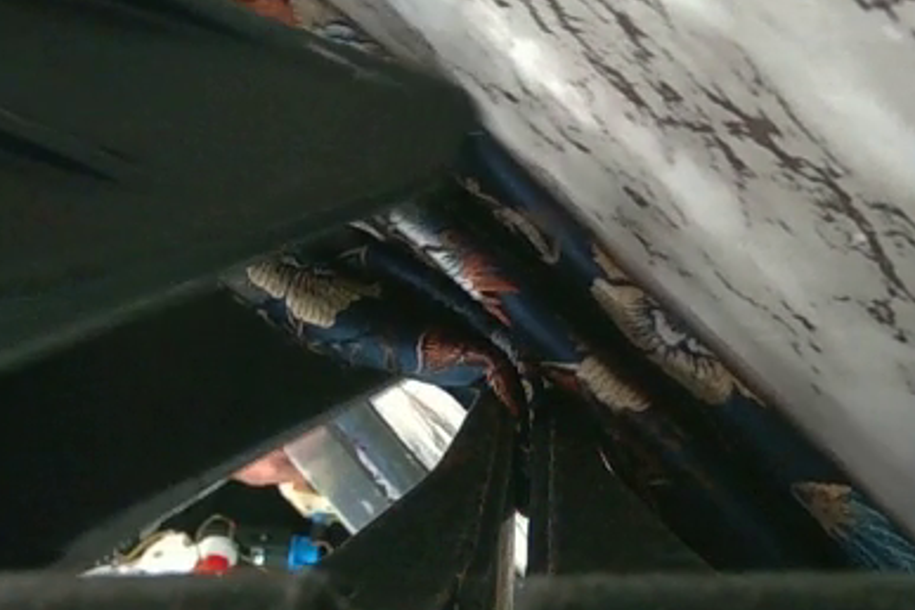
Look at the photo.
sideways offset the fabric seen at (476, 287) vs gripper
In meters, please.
0.007m to the left.
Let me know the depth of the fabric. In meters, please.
0.125m.
